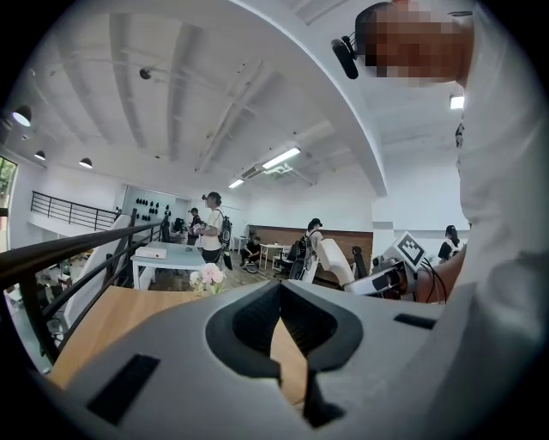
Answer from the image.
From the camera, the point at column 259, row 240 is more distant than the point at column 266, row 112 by 209 cm.
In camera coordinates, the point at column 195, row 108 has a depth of 210 cm.
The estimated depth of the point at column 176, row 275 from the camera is 218 cm.
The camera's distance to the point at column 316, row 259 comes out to 221 cm.
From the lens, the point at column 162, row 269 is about 225 cm away.
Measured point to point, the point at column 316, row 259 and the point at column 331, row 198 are 185 cm apart.
